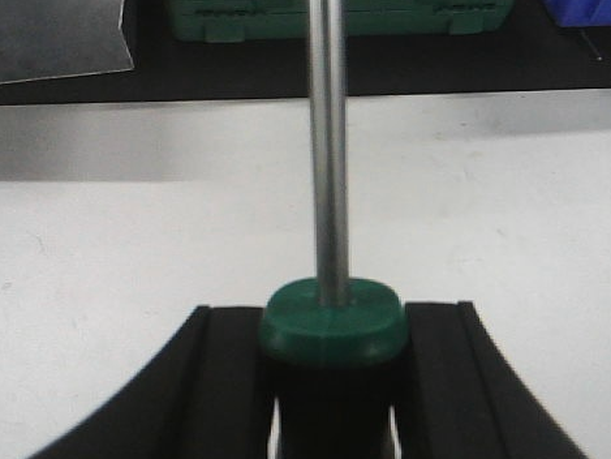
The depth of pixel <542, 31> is 677 mm.
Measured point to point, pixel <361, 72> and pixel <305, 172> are 137 mm apart.
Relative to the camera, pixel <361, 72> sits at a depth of 641 mm.
